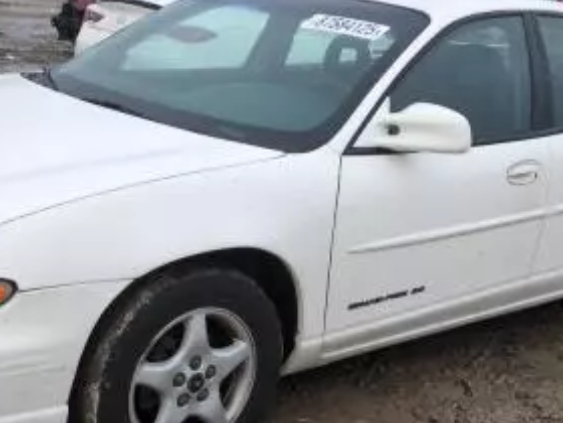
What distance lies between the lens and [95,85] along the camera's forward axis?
417 cm

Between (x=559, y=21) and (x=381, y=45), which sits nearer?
(x=381, y=45)

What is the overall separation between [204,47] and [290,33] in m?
0.35

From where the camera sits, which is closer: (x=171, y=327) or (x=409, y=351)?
(x=171, y=327)

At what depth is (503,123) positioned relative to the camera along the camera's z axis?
169 inches

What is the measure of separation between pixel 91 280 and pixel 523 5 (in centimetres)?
242

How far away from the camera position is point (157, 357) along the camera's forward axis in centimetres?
328

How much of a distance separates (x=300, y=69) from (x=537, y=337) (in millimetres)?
1862

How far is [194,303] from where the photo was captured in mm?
3232

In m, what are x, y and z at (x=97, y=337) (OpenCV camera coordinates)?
(-0.52, 0.35, 3.08)

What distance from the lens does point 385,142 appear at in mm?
3724

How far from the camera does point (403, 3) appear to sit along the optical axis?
429cm

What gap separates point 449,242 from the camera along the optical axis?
13.2ft

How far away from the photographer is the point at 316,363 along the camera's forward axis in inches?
149

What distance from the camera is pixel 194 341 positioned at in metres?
3.30

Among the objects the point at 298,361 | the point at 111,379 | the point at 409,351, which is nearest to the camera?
the point at 111,379

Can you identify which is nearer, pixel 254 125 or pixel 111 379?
pixel 111 379

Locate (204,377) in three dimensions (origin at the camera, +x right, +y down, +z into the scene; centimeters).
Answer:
(-24, 51, 337)

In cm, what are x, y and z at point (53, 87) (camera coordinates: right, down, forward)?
(-87, -47, 424)

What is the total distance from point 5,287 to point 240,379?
0.92 meters

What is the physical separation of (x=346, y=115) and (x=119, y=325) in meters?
1.13

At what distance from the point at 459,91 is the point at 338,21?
1.73 ft

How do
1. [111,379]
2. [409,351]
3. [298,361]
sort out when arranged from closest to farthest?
[111,379] → [298,361] → [409,351]
